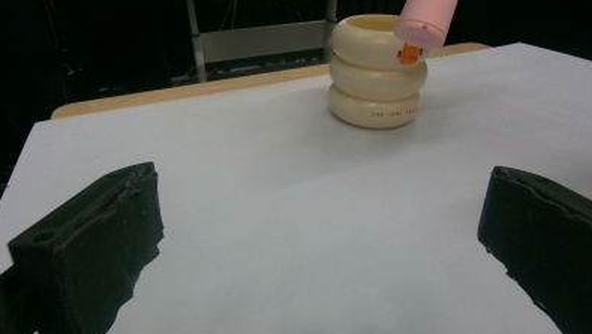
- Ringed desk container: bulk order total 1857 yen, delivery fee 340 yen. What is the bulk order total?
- 1857 yen
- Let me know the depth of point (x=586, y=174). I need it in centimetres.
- 28.7 cm.
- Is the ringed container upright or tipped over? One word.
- Upright
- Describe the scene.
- A cream container shaped like stacked rings stands near the far edge of a white tabletop, with a pink cylindrical object with an orange piece at its end in front of its rim. Two dark gripper fingers reach in from the left and right sides. The background beyond the table is mostly dark, with a metal frame visible.
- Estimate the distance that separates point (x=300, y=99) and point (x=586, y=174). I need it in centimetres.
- 29.3 cm.
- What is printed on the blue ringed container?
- The ringed container is cream, not blue, and the small lettering on it is too blurry to read.
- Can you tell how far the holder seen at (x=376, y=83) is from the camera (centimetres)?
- 31.7 cm.
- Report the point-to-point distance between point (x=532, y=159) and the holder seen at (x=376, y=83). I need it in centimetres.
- 16.2 cm.
